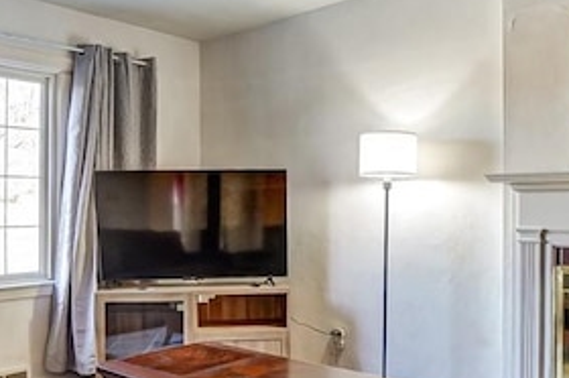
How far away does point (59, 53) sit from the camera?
3811 millimetres

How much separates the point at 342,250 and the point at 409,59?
1201 mm

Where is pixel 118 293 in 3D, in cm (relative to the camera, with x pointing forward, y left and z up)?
(361, 100, -64)

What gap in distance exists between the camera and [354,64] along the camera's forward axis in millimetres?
3789

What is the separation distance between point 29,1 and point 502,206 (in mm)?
2928

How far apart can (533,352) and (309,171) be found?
176 cm

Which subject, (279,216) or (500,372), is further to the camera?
(279,216)

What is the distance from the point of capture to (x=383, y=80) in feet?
12.0

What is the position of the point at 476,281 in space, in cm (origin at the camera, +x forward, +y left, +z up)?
(322, -102, -50)

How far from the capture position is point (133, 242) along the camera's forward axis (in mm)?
3693

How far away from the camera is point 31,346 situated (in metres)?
3.58

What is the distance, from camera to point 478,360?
3.19 metres

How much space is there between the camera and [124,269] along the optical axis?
366cm

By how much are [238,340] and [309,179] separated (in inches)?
44.6

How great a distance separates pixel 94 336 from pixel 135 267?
481mm

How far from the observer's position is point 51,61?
3.77 m

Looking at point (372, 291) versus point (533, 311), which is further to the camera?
point (372, 291)

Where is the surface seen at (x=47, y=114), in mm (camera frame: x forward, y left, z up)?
(3795, 1468, 449)

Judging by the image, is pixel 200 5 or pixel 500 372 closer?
pixel 500 372

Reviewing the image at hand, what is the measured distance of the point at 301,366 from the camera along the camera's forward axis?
2.39 meters

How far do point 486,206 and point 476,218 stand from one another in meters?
0.08
